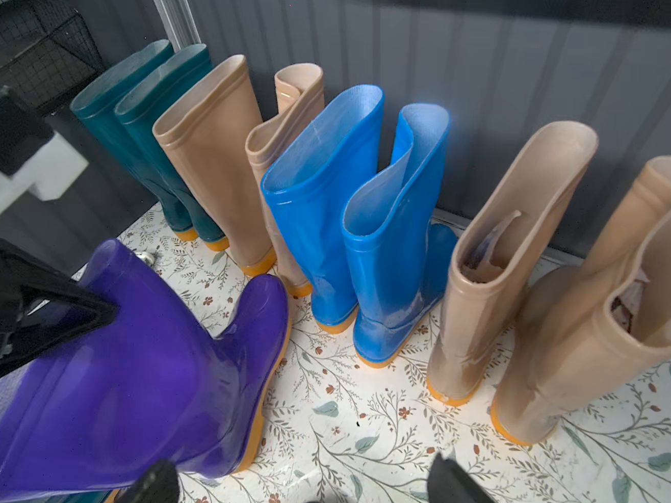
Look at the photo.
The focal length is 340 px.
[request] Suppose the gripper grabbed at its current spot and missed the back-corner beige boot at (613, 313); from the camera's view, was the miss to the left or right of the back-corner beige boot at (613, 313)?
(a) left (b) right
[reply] a
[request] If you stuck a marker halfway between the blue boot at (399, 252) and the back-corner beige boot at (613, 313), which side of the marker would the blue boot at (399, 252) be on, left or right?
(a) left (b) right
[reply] a
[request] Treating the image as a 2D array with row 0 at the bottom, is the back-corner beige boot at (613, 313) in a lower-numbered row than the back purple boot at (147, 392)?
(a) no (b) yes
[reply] a
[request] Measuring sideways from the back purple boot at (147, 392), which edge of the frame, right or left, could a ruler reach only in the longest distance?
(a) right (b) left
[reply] a
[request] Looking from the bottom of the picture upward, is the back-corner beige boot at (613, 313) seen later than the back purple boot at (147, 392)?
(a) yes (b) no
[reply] a
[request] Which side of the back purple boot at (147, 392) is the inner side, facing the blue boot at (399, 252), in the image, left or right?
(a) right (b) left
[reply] a
